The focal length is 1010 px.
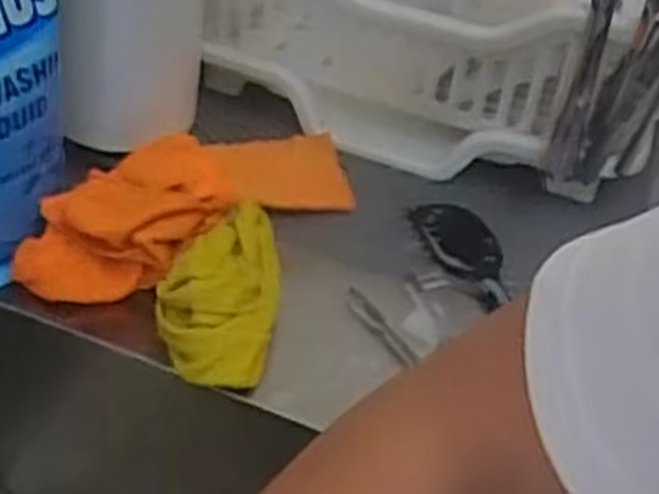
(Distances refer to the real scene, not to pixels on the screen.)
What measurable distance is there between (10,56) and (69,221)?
0.113 metres

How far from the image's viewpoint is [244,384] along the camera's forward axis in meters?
0.585

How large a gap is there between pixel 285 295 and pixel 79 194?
0.146m

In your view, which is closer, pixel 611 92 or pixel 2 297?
pixel 2 297

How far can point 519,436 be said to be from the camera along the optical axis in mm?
352

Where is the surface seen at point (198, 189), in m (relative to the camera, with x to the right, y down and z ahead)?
(-0.086, -0.038, 0.661)

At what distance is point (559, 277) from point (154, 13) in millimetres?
434

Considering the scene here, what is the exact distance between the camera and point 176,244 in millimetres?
641

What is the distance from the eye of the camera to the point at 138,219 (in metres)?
0.622

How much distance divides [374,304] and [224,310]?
0.121 meters

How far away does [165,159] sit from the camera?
2.136ft

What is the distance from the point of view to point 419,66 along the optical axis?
78.8 centimetres

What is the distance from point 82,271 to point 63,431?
15.9cm

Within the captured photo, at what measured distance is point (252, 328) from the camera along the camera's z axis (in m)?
0.603

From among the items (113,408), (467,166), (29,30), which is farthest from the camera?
(467,166)

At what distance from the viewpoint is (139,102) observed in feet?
2.532

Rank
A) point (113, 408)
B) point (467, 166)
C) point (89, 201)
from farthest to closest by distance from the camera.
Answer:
1. point (467, 166)
2. point (113, 408)
3. point (89, 201)

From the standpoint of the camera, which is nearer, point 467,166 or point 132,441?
point 132,441

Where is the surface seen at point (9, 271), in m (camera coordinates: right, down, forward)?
(-0.203, 0.015, 0.636)

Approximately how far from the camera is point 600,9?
683mm

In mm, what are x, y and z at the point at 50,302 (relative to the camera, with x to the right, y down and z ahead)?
(-174, 35, 629)

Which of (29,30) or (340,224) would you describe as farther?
(340,224)
